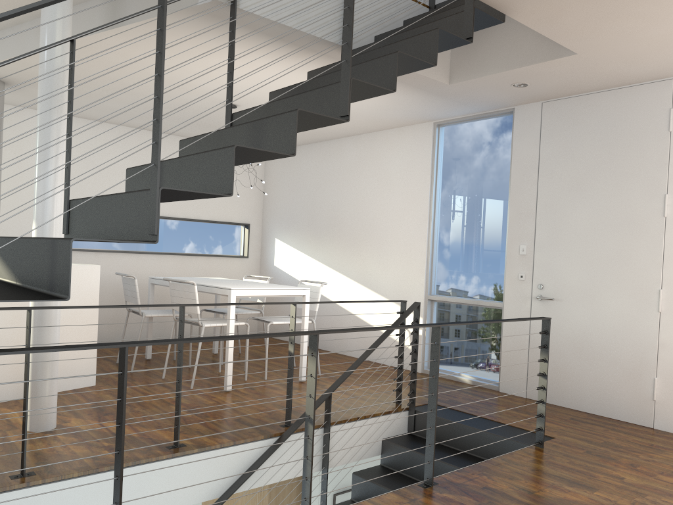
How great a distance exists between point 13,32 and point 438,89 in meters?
2.89

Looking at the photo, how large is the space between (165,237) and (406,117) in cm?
297

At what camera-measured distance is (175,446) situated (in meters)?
2.90

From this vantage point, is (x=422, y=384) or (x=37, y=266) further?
(x=422, y=384)

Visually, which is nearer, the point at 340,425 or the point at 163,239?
the point at 340,425

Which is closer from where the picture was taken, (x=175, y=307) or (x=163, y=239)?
(x=175, y=307)

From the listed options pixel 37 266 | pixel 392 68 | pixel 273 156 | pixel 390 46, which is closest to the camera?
pixel 37 266

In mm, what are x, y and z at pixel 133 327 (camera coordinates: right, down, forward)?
(-2109, 617, 6059)

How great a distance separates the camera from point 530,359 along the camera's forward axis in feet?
14.1

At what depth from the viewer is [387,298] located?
17.8 ft

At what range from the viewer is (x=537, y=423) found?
3.18m

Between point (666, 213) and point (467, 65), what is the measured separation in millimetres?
1577

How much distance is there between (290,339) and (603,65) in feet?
8.11

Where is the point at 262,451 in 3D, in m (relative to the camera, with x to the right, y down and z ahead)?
(-0.40, 0.99, 3.13)

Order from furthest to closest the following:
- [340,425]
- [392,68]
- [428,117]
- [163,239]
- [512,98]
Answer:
[163,239] → [428,117] → [512,98] → [340,425] → [392,68]

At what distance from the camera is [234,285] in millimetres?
4354

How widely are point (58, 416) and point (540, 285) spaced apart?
3291mm

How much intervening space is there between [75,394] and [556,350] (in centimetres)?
331

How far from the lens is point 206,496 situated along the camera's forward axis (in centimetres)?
292

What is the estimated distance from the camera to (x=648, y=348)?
12.1ft

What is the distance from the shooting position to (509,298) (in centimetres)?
446

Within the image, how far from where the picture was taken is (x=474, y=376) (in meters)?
4.79

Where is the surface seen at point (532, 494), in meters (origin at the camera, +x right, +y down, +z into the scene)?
(0.85, 0.98, 2.51)
